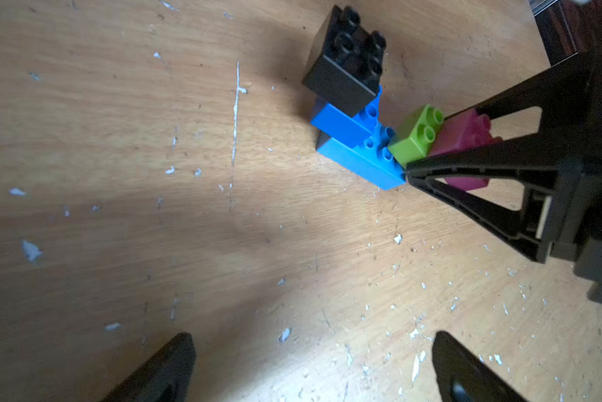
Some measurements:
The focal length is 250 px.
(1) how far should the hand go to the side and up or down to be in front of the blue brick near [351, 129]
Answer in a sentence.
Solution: The offset is 2.5cm to the right and 6.0cm up.
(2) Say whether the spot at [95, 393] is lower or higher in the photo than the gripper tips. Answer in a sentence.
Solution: The spot at [95, 393] is lower in the photo.
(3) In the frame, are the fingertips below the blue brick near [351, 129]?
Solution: Yes.
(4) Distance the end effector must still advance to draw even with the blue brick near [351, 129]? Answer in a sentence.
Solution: The blue brick near [351, 129] is 8.1cm ahead.
